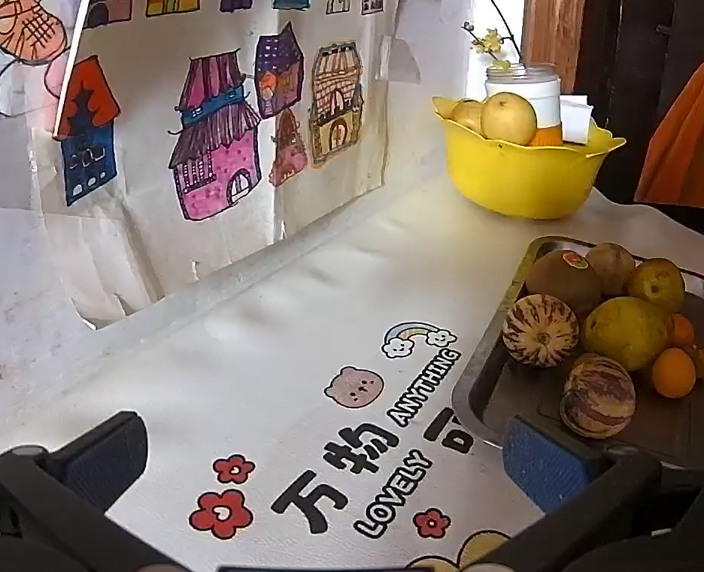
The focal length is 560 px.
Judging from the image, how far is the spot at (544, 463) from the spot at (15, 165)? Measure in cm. 27.7
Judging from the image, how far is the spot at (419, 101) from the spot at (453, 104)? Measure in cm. 5.2
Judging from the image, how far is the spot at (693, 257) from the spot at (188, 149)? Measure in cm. 53.8
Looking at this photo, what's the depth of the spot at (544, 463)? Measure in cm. 11.8
